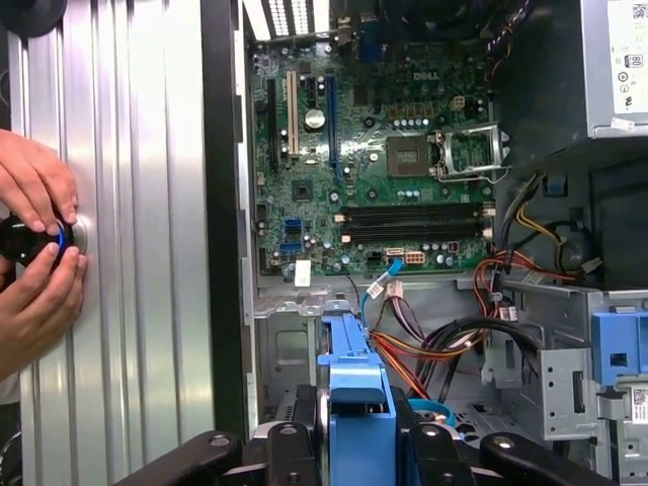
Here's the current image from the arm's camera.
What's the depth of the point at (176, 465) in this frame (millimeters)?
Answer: 92 millimeters.
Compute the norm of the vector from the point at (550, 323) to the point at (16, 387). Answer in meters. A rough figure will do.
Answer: 0.54 meters.
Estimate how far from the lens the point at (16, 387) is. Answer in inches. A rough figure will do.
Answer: 17 inches.
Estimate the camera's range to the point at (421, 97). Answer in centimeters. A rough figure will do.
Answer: 41 centimeters.
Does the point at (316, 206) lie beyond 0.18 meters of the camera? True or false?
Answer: True.
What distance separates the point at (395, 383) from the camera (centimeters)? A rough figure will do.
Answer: 42 centimeters.
